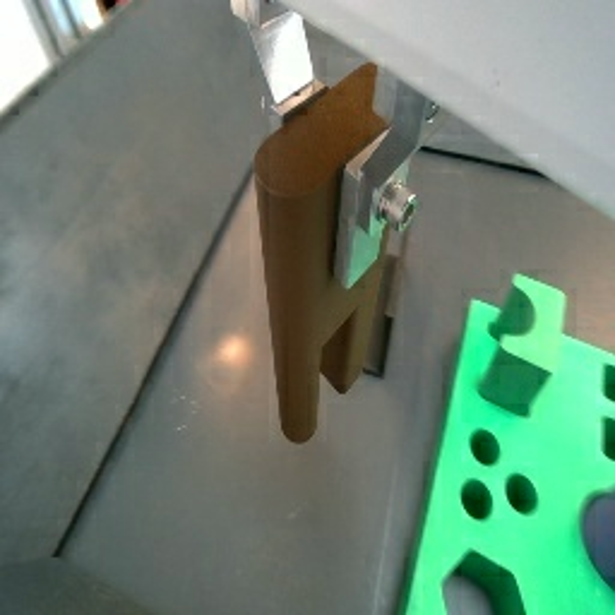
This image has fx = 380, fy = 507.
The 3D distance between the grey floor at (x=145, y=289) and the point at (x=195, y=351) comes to 7 cm.
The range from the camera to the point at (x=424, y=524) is 27 cm.
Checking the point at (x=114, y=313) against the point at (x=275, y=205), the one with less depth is the point at (x=275, y=205).
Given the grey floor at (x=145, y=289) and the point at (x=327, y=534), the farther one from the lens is the grey floor at (x=145, y=289).
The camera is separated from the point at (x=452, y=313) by 40 cm.
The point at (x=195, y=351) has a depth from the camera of 40 cm.
